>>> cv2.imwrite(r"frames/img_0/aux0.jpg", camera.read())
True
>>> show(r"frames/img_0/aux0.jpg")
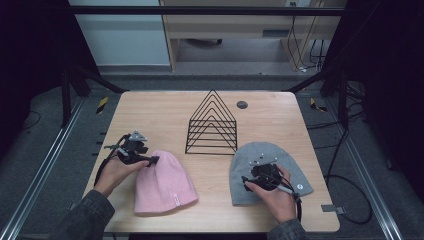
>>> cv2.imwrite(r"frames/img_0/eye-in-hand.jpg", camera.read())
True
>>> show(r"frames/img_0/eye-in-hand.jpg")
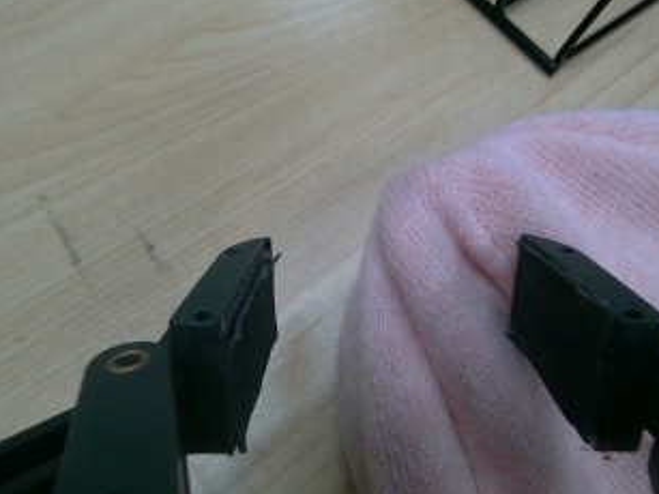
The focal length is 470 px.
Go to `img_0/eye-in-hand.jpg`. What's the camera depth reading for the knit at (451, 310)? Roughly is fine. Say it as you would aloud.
eleven centimetres
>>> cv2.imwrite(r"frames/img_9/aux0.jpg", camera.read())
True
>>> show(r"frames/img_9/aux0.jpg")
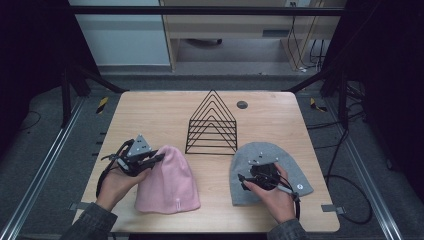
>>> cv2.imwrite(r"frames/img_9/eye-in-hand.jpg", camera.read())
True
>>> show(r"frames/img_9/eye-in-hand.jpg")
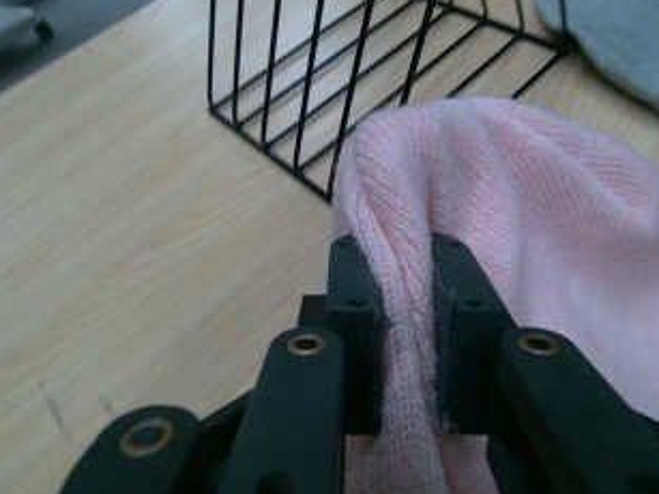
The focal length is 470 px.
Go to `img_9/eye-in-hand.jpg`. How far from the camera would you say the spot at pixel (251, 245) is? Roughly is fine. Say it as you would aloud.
twenty-six centimetres
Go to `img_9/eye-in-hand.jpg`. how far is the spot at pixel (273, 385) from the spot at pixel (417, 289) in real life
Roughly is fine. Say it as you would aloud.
four centimetres
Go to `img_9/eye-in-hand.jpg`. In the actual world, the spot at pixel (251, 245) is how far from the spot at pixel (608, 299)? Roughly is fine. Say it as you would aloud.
eighteen centimetres
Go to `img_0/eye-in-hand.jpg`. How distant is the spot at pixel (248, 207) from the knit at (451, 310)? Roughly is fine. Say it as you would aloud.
eight centimetres
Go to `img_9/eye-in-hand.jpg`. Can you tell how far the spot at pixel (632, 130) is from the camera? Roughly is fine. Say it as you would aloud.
twenty-six centimetres
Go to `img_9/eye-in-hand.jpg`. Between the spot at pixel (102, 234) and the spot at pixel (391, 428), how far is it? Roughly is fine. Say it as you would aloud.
twenty-five centimetres
